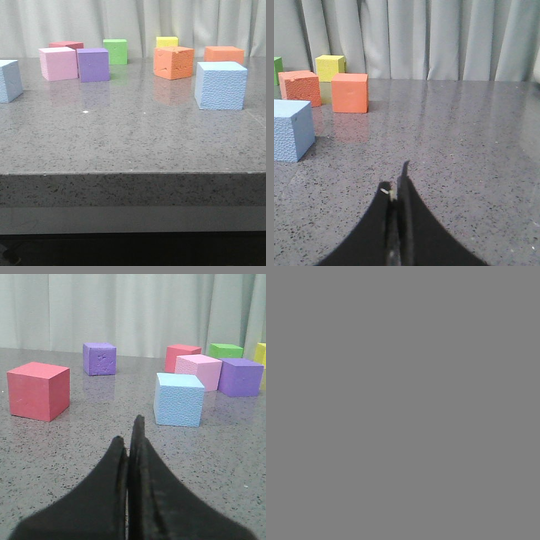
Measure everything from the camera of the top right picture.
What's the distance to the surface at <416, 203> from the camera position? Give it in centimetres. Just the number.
9.2

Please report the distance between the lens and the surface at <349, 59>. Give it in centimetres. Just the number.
73.7

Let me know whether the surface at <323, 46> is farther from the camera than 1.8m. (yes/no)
no

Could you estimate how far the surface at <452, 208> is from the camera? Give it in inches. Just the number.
10.5

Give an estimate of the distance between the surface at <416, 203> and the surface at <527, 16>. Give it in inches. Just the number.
29.6

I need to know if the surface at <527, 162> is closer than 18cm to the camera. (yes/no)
no

